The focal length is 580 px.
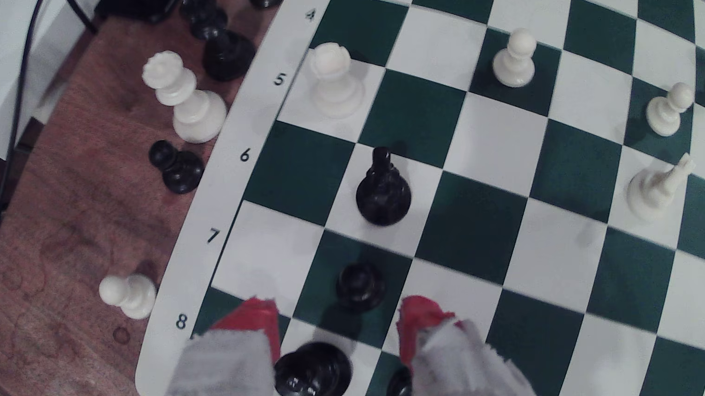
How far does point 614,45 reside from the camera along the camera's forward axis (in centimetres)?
22.6

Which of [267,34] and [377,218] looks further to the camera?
[267,34]

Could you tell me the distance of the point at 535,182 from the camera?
0.216 meters

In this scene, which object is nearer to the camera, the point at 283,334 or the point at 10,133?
the point at 283,334

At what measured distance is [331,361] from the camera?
19.4cm

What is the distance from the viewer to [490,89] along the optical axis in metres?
0.227

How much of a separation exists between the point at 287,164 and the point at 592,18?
15.3cm

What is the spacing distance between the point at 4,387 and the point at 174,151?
0.502ft

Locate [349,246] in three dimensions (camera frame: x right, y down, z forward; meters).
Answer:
(-0.001, 0.019, 0.217)

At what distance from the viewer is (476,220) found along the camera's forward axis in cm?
21.5

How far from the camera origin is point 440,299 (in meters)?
0.210

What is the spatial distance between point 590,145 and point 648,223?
41 millimetres

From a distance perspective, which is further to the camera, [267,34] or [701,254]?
[267,34]

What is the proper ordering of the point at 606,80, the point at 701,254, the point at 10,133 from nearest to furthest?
the point at 701,254 < the point at 606,80 < the point at 10,133

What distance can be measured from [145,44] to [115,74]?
0.021 meters

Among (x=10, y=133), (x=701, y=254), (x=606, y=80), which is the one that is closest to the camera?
(x=701, y=254)

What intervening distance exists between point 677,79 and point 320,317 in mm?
192

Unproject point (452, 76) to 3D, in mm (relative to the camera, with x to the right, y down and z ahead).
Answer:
(41, -50, 229)

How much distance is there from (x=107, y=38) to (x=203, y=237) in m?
0.121

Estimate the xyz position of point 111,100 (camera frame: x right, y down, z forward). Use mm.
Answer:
(-113, -46, 245)

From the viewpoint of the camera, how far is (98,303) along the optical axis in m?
0.222

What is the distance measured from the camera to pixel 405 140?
22.5 centimetres

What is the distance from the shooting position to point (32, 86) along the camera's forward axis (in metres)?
0.276
